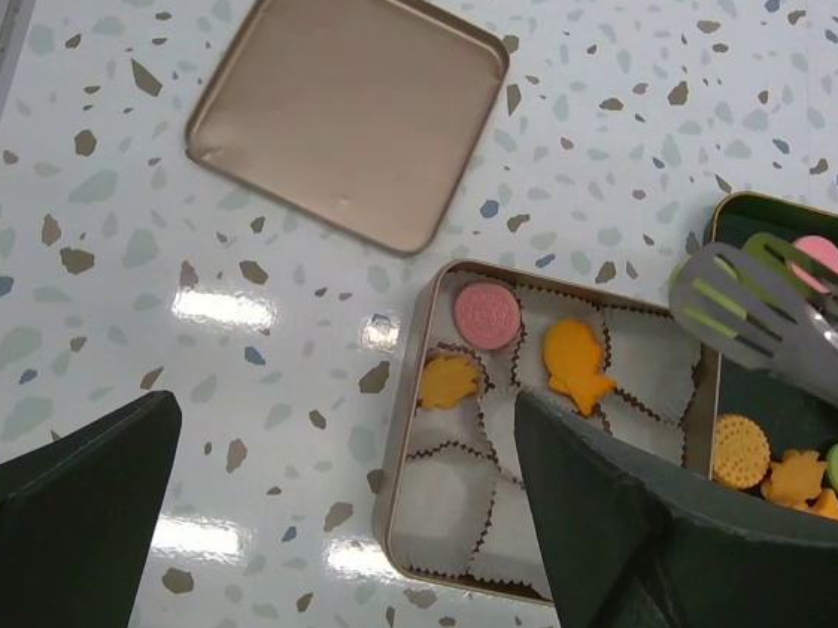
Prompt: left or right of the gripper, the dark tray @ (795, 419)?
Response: right

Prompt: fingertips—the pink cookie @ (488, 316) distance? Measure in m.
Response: ~0.237 m

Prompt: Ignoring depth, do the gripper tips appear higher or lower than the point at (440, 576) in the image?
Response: higher

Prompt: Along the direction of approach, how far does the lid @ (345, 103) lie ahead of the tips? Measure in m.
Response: ~0.304 m

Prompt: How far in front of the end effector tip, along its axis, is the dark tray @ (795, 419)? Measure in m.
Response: ~0.128 m

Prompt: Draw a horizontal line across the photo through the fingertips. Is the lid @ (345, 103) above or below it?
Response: above

